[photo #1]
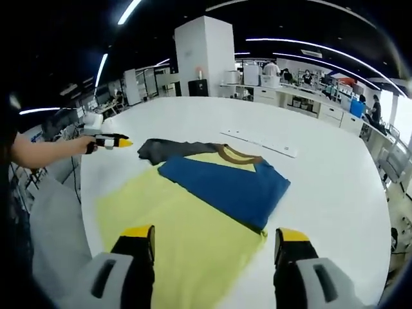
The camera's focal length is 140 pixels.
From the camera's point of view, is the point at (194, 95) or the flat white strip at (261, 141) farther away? The point at (194, 95).
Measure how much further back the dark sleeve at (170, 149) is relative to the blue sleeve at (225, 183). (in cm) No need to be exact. 14 centimetres.
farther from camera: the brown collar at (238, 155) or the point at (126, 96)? The point at (126, 96).
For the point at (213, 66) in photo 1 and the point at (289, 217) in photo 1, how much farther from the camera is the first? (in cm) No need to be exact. 193 centimetres.
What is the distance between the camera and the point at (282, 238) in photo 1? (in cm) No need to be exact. 8 centimetres.
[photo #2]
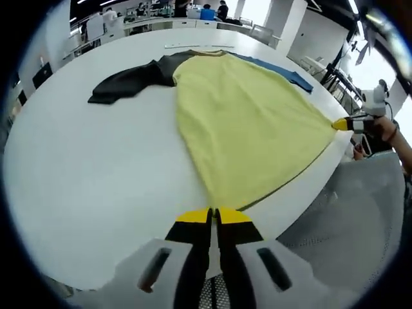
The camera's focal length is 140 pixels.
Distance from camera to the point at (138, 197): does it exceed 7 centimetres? Yes.
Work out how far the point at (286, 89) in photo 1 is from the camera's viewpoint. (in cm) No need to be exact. 195 centimetres.
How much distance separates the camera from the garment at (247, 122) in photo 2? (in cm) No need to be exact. 20 centimetres.
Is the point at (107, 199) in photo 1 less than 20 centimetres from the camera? No.
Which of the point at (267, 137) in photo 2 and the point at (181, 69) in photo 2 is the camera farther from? The point at (181, 69) in photo 2.
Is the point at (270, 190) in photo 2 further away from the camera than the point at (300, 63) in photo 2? No.
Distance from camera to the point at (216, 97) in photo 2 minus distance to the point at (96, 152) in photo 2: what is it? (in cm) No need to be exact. 8 centimetres.
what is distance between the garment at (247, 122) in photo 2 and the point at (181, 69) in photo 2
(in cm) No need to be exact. 19 centimetres.
